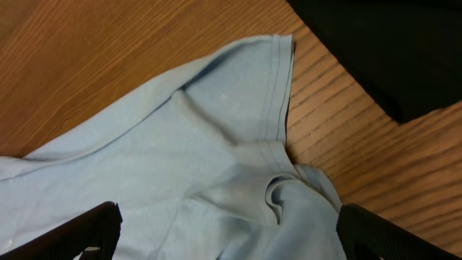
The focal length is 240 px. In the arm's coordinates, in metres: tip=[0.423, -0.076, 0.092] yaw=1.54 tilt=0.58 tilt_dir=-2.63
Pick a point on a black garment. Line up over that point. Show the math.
Black garment: pixel (392, 40)
Spot straight below the gripper: (266, 181)
Gap right in the image ≈ 0.088 m
Gap up in the image ≈ 0.101 m
Image right, in the arm's axes = (cos(yaw), sin(yaw)) = (cos(1.54), sin(1.54)) = (0.031, 1.000)
Image up, in the arm's axes = (-sin(yaw), cos(yaw)) = (-1.000, 0.031)
Move = gap right × image right + gap up × image up = 0.088 × (0.031, 1.000) + 0.101 × (-1.000, 0.031) = (-0.098, 0.091) m
Target = tip + move = (0.423, -0.076) + (-0.098, 0.091) = (0.325, 0.015) m
Length of the move = √((-0.098)² + 0.091²) = 0.134 m
Lined up before the move (within 0.02 m)? 0.134 ≥ 0.02, so no
